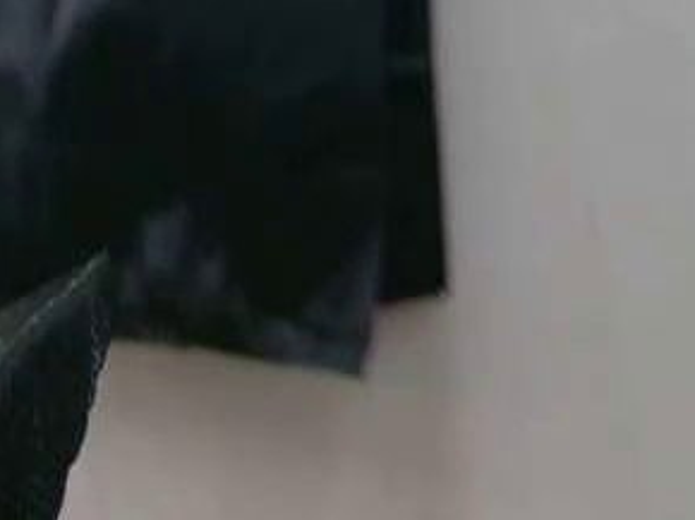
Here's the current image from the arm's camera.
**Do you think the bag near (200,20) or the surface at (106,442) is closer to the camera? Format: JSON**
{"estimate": "bag near (200,20)"}

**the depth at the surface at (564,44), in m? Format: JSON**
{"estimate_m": 0.439}

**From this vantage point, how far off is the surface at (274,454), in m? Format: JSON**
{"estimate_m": 0.557}

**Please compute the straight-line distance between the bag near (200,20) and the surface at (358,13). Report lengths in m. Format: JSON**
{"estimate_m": 0.094}

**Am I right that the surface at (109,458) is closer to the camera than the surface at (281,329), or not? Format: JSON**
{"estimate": false}

